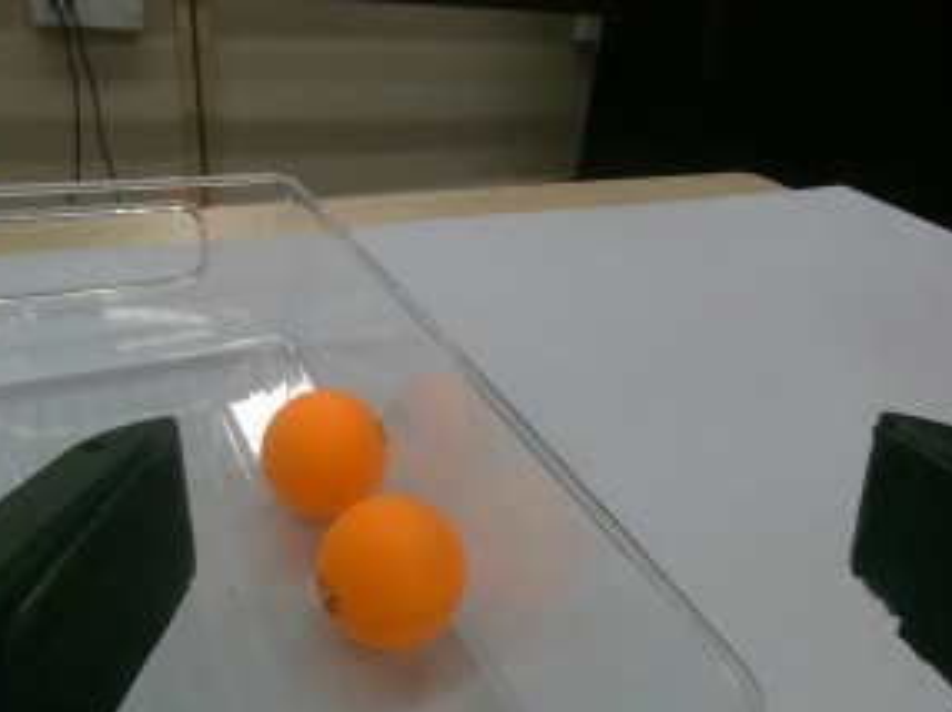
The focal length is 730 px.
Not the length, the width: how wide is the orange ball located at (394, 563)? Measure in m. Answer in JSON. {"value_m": 0.038}
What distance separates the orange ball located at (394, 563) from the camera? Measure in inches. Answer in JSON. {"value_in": 7.2}
